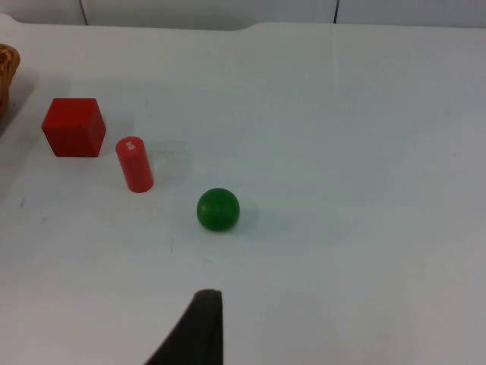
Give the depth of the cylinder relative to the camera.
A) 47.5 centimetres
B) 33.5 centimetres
A
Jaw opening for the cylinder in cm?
2.9 centimetres
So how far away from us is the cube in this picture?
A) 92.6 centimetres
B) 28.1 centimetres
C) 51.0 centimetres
C
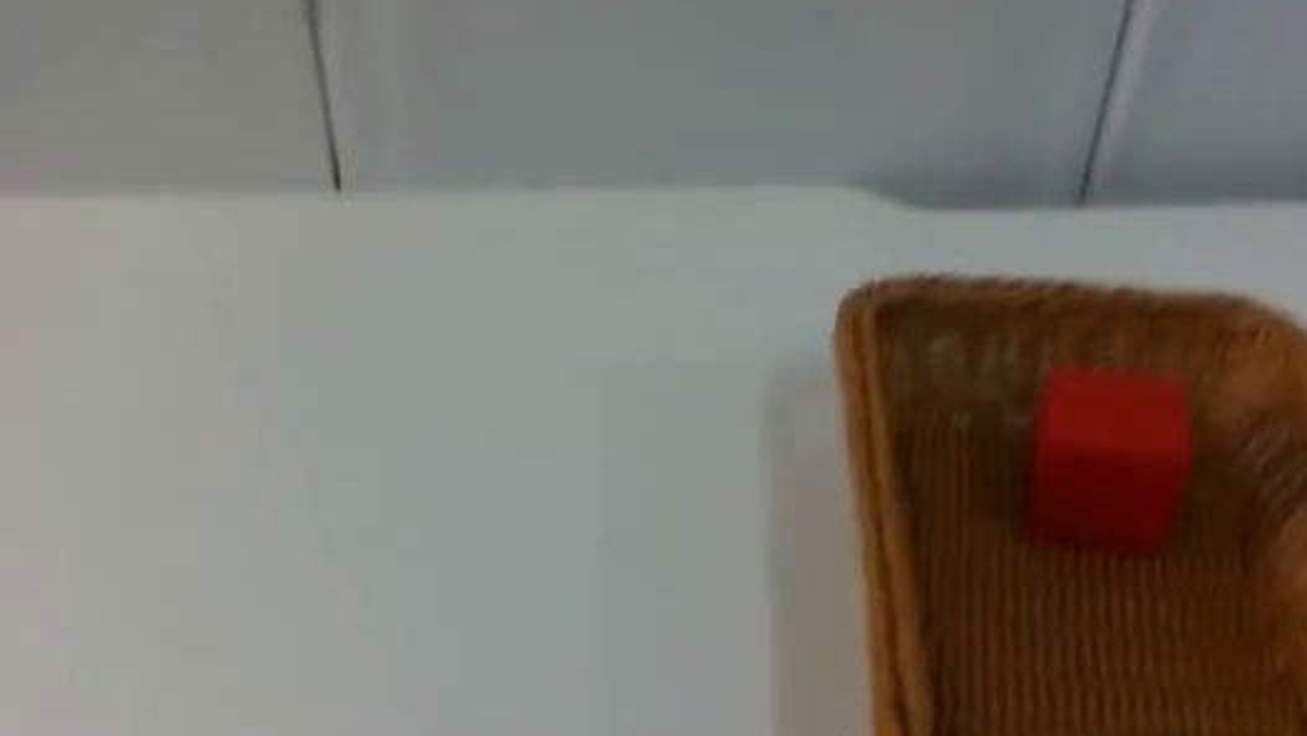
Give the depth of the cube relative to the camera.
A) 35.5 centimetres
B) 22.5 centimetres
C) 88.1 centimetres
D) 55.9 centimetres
D
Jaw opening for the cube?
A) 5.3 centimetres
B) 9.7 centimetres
A
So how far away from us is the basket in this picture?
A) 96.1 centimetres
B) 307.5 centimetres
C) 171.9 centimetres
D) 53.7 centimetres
D
